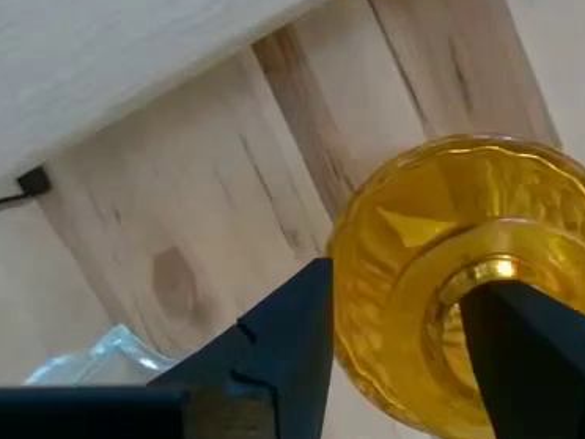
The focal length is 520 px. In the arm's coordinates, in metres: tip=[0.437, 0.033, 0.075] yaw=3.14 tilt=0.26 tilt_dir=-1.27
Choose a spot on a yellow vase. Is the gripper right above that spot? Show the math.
Yellow vase: at (481, 211)
Going straight down, the gripper lands at: (406, 278)
Offset right in the picture ~ 0.014 m
Offset up in the picture ~ 0.016 m
Picture right, in the arm's axes = (cos(yaw), sin(yaw)) = (cos(3.14), sin(3.14)) = (-1.000, 0.002)
Picture up, in the arm's axes = (-sin(yaw), cos(yaw)) = (-0.002, -1.000)
Move = offset right * picture right + offset up * picture up = 0.014 * (-1.000, 0.002) + 0.016 * (-0.002, -1.000) = (-0.014, -0.016) m
Goal = tip + move = (0.437, 0.033) + (-0.014, -0.016) = (0.423, 0.017) m
Length of the move = sqrt((-0.014)**2 + (-0.016)**2) = 0.021 m
Lined up (within 0.02 m)? 0.021 >= 0.02, so no
